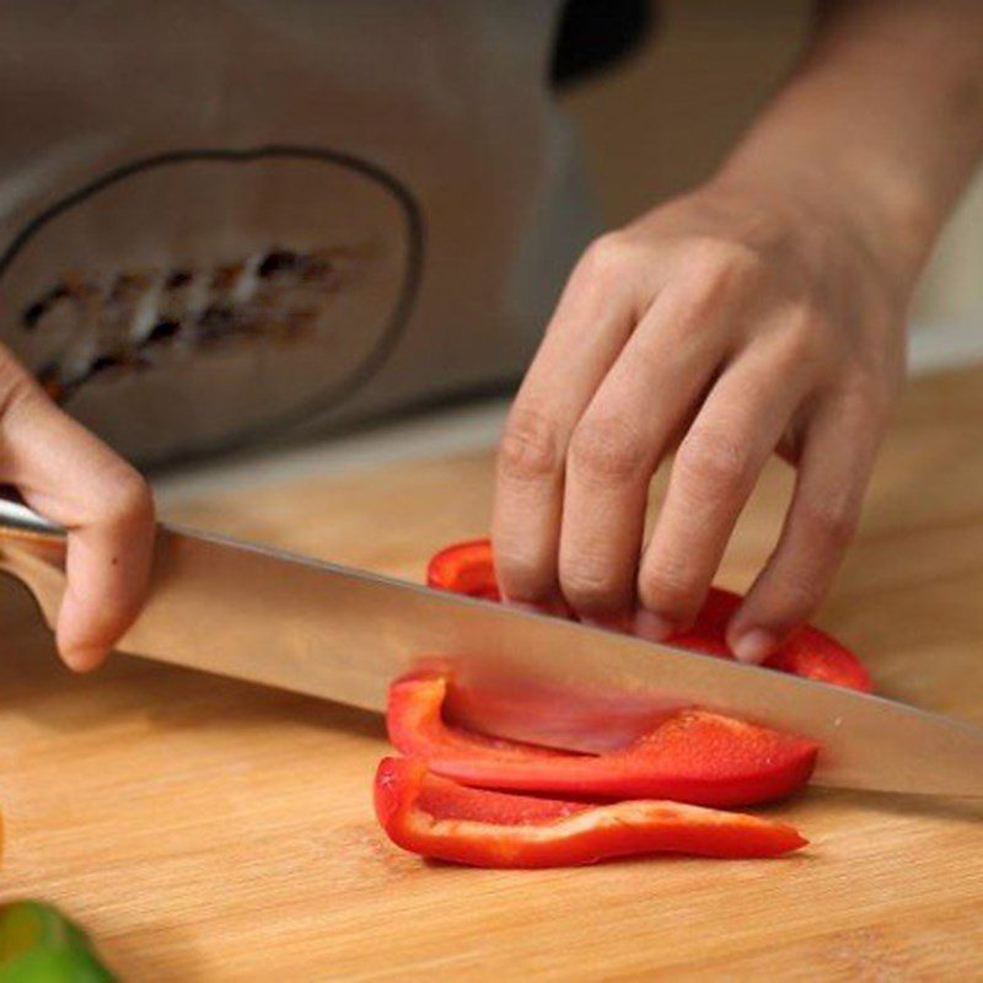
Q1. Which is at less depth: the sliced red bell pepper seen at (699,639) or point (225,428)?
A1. The sliced red bell pepper seen at (699,639).

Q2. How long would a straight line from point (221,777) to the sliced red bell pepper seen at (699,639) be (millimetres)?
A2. 107 mm.

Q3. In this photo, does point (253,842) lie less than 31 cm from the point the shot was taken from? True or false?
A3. False.

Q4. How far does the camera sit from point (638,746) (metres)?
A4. 0.661 m.

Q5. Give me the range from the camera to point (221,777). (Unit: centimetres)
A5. 67.5 cm.

